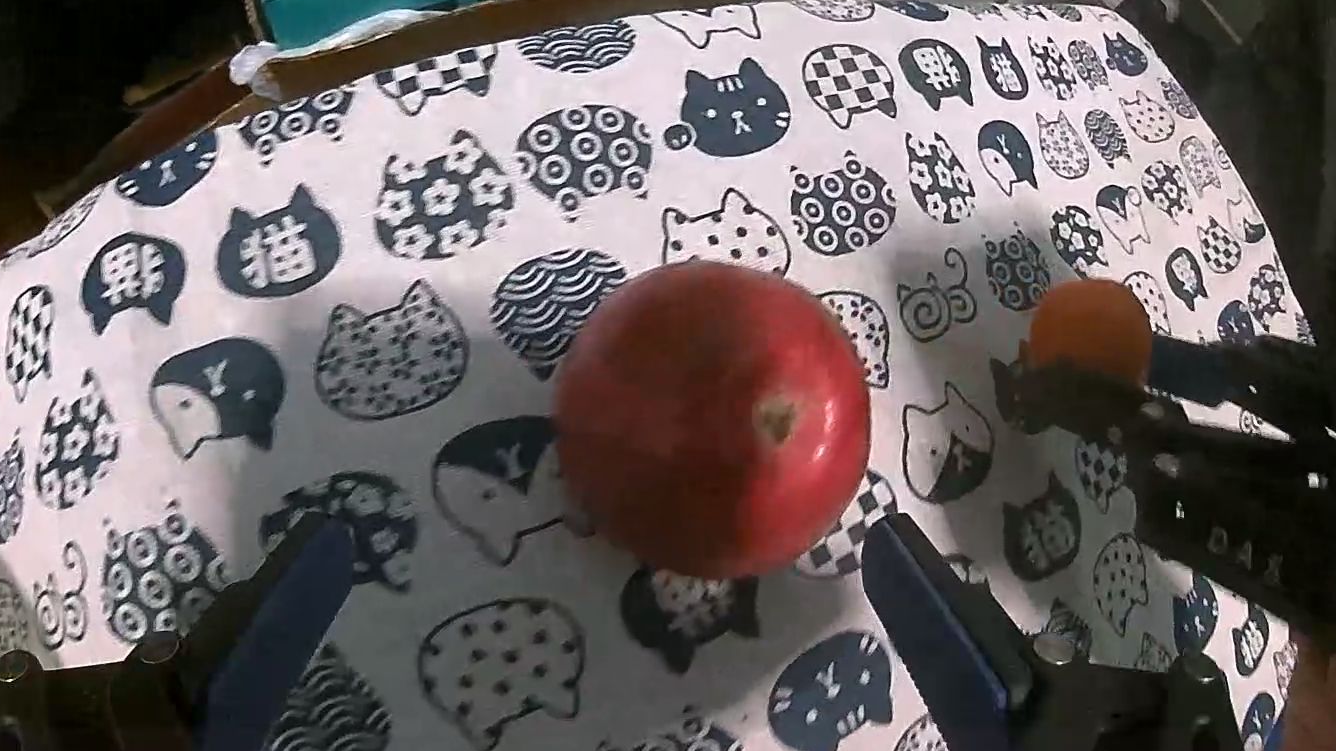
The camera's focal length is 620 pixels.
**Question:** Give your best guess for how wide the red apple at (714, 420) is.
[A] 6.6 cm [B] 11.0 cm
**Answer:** [A]

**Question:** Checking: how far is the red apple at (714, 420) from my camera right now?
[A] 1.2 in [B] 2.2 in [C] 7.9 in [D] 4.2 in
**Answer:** [D]

